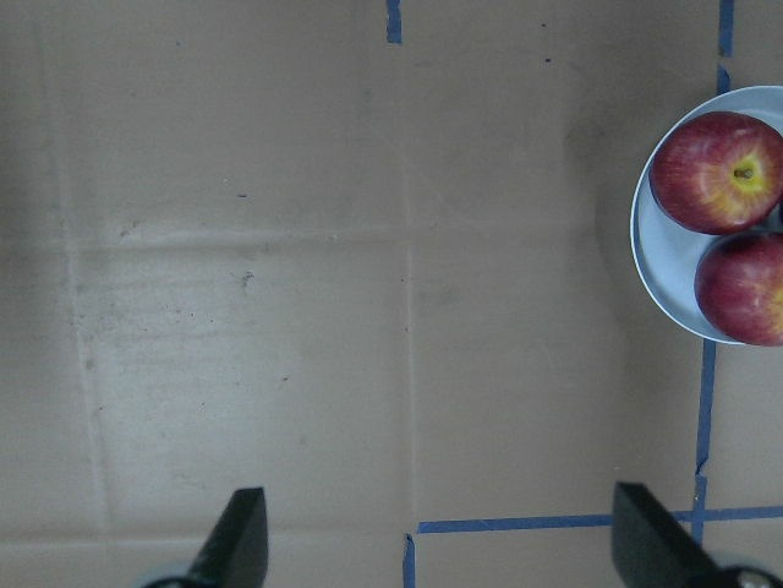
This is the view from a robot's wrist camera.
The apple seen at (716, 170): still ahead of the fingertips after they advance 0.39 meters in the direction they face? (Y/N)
N
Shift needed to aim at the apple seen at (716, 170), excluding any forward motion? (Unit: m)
right: 0.184 meters and up: 0.114 meters
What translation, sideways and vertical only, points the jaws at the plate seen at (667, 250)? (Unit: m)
right: 0.188 meters and up: 0.064 meters
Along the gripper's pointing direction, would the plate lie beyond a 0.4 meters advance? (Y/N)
N
